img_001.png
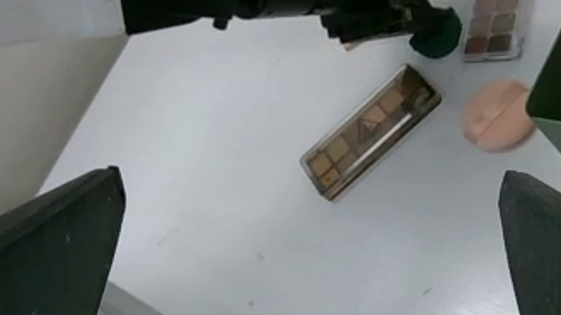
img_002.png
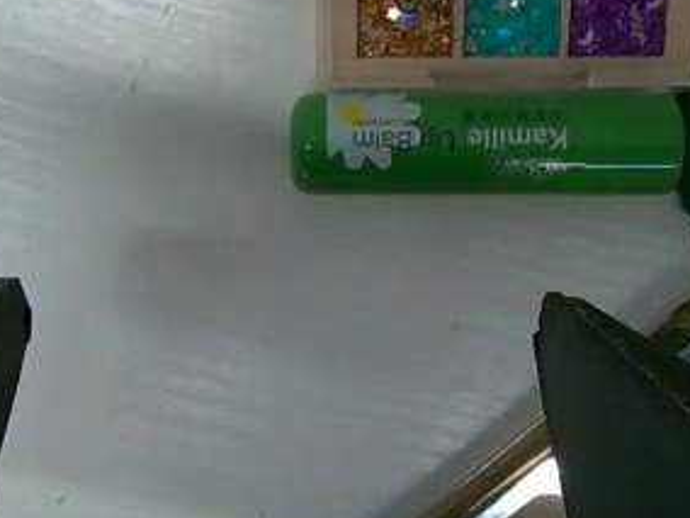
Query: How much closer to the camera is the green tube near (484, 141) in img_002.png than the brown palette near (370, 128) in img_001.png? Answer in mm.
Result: 405 mm.
